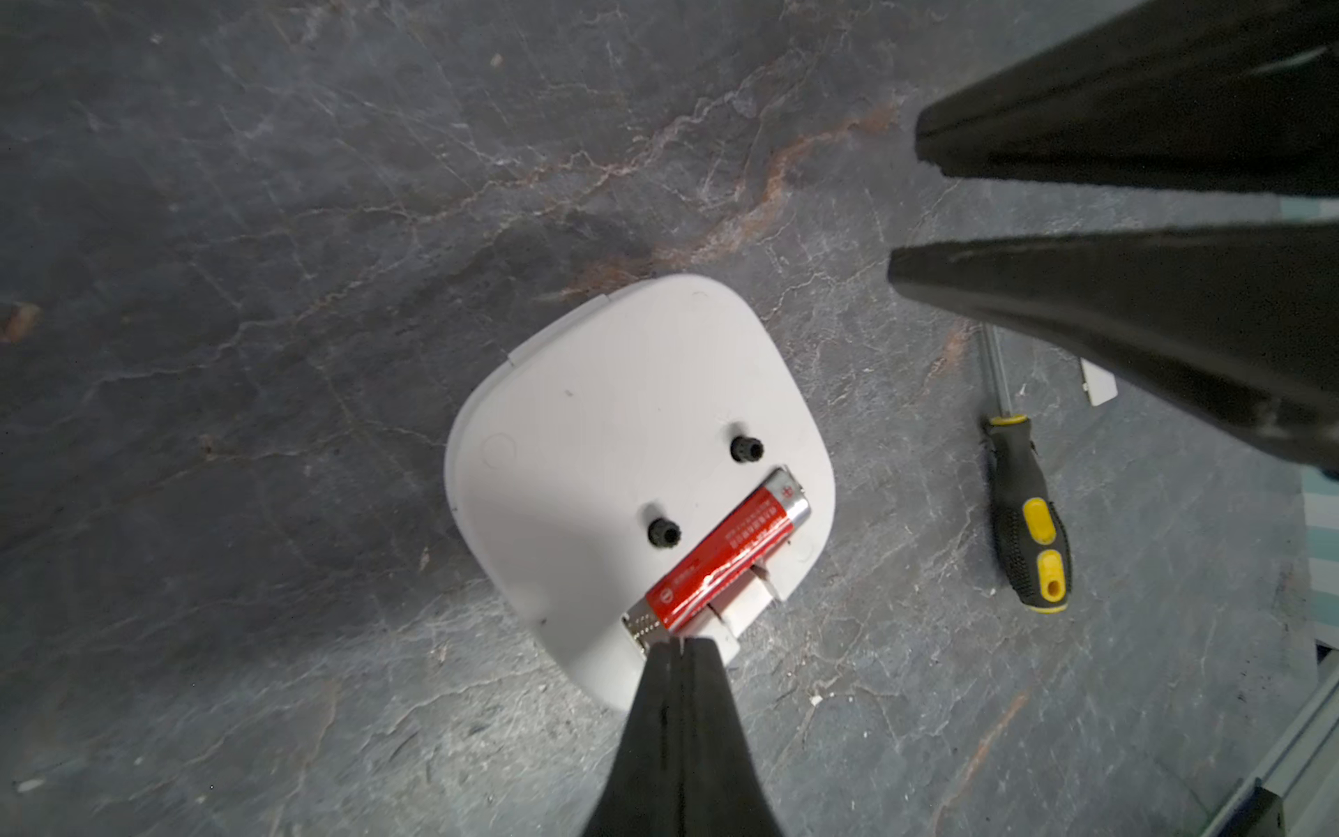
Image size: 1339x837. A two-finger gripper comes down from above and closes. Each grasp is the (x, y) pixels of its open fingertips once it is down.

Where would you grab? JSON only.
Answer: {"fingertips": [[1002, 407], [1015, 609]]}

